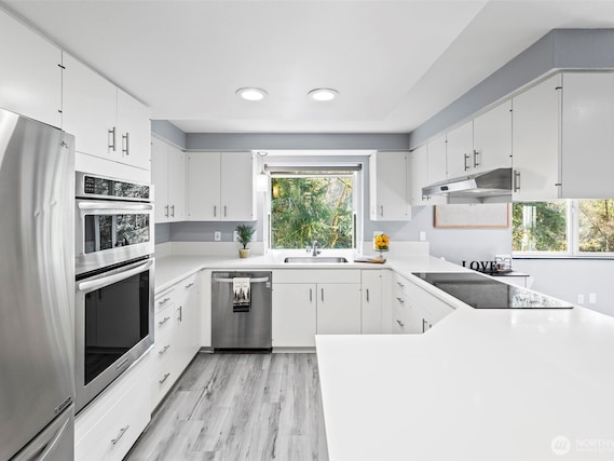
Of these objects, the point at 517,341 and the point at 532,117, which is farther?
the point at 532,117

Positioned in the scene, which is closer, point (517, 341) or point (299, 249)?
point (517, 341)

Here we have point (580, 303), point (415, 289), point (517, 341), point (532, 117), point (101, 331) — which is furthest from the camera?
point (580, 303)

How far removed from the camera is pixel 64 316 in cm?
133

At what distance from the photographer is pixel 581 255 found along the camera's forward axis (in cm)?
478

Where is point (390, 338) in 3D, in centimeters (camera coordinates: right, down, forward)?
(32, 41, 144)

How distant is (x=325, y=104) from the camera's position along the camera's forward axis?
2.32m

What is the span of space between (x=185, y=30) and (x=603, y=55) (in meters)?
2.04

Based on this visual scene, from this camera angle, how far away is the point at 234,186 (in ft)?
13.5

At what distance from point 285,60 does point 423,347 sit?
1.34m

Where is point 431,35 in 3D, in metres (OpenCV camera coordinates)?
(0.48, -0.76, 1.45)

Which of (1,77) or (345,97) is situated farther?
(345,97)

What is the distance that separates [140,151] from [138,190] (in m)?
0.31

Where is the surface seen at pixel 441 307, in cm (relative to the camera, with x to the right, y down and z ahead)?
(86, 49, 239)

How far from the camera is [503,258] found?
4.31 metres

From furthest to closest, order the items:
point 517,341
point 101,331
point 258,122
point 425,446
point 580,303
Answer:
1. point 580,303
2. point 258,122
3. point 101,331
4. point 517,341
5. point 425,446

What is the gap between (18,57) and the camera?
125cm

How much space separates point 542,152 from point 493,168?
479 millimetres

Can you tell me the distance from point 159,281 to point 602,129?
281 centimetres

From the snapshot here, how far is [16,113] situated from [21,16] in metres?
0.45

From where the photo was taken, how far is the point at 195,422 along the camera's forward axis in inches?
95.8

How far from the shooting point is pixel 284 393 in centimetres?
286

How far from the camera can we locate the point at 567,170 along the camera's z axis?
1.90 meters
